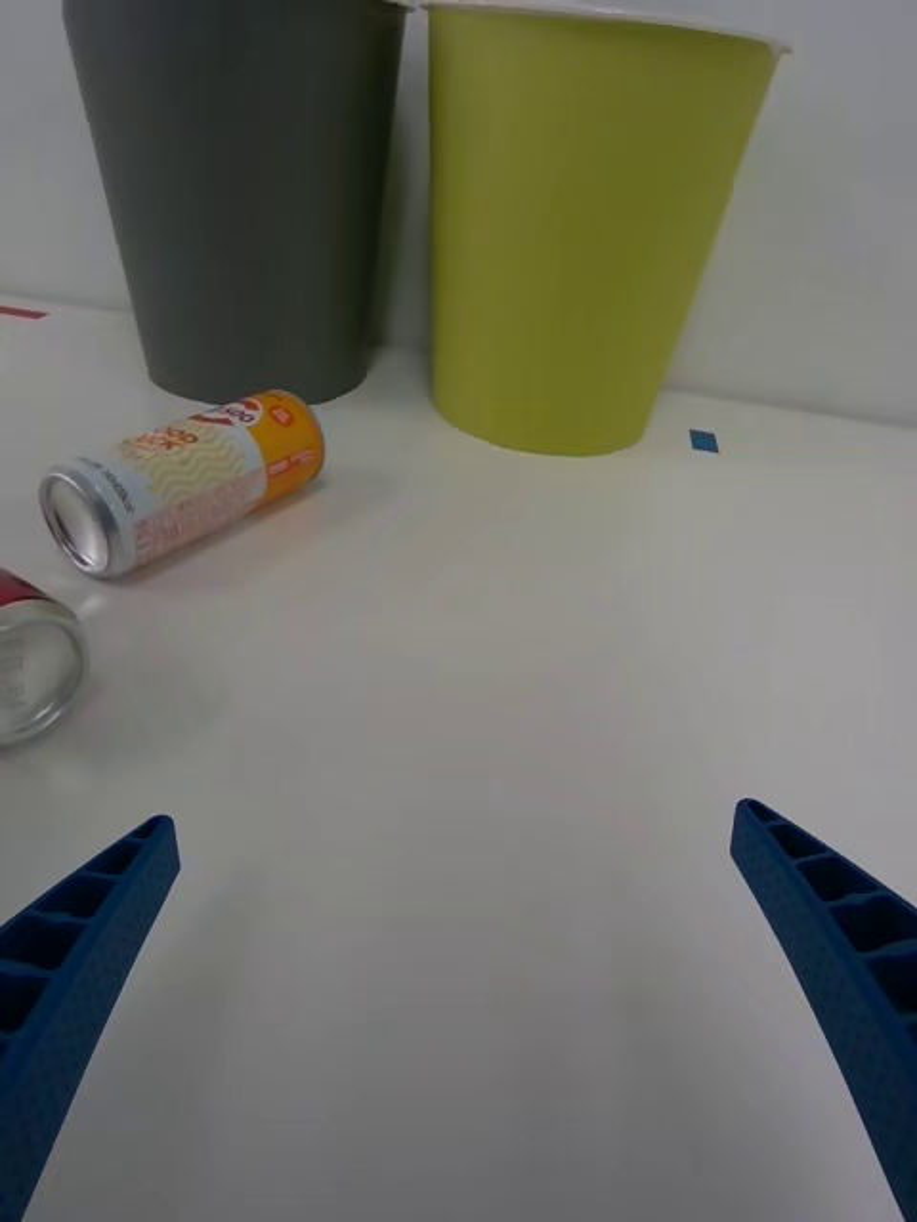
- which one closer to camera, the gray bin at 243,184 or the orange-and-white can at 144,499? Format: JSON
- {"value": "orange-and-white can"}
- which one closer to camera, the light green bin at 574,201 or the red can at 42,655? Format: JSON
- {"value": "red can"}
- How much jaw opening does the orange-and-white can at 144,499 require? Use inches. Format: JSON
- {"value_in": 2.1}
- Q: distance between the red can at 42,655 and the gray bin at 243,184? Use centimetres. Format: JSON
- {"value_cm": 31.0}
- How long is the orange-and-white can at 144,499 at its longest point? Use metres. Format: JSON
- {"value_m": 0.139}
